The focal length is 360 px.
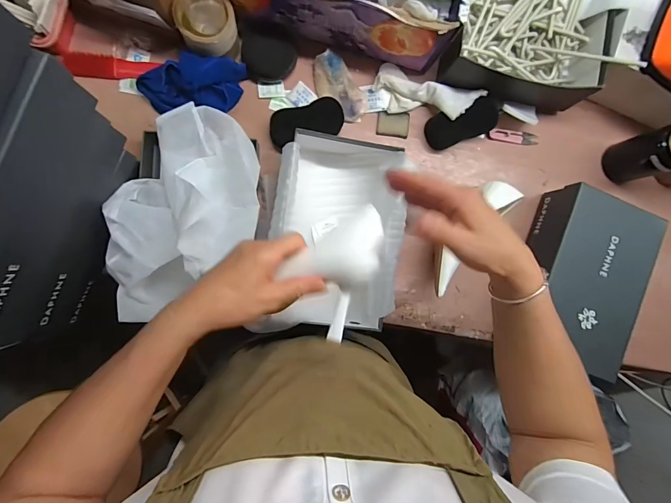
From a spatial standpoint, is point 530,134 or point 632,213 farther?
point 530,134

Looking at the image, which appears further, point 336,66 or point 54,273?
point 336,66

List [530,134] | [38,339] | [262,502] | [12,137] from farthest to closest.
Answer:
[38,339] → [530,134] → [12,137] → [262,502]

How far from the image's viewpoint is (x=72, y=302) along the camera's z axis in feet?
4.64

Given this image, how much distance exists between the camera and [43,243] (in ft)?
1.40

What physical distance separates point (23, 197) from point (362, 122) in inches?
19.90

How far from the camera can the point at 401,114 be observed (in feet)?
2.14

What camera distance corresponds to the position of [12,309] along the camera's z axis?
410 mm

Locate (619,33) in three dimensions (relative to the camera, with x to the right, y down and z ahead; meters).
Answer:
(0.470, -0.361, 0.587)

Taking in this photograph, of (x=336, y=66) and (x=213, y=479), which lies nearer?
(x=213, y=479)

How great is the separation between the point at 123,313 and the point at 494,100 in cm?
69.1

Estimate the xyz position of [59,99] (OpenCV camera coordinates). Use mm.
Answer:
(-282, -155, 362)

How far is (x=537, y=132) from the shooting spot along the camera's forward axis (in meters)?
0.69

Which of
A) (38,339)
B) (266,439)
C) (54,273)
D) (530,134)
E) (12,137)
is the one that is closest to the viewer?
(266,439)

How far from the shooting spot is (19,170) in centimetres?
34.9

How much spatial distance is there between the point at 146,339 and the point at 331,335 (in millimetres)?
165

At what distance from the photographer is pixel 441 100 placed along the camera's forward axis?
0.62 metres

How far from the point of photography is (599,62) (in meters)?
0.60

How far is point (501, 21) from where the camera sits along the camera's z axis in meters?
0.63

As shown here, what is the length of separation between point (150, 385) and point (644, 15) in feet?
2.92

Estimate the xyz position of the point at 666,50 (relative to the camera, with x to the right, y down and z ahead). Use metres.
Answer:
(0.528, -0.321, 0.566)

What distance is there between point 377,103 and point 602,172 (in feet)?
1.54

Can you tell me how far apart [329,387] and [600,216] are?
55.0 cm
